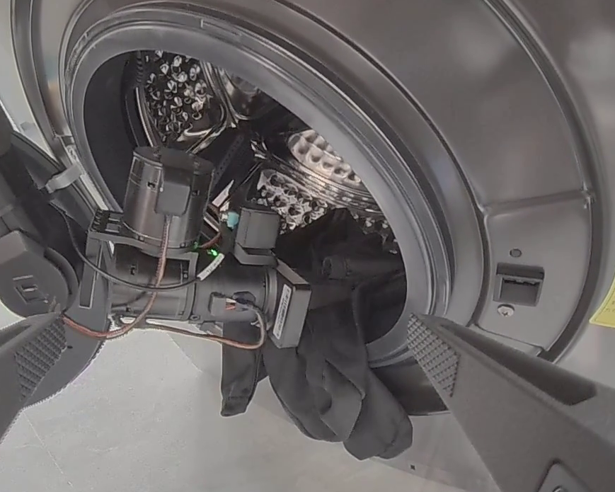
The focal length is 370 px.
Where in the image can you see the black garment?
(332, 384)

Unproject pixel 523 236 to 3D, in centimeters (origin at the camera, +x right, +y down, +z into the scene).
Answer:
(8.9, 0.0, 14.9)

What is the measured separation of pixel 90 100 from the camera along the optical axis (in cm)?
23.7

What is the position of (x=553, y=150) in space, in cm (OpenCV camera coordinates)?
(8.4, -2.6, 11.3)

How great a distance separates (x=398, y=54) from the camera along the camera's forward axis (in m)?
0.114

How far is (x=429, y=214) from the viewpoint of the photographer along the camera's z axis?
0.162 meters

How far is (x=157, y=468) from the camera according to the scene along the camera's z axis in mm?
594

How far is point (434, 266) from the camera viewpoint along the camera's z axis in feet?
0.610

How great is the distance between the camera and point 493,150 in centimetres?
12.6

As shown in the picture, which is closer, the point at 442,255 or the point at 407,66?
the point at 407,66

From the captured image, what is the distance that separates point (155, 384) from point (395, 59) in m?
0.774

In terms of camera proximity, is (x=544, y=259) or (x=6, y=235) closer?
(x=544, y=259)

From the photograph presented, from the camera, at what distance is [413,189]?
0.156 meters

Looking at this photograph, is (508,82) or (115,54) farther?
(115,54)

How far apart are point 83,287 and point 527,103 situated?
0.255 meters

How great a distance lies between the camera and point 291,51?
0.130 m

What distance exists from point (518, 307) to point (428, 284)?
0.046 metres

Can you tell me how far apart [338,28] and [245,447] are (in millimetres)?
649
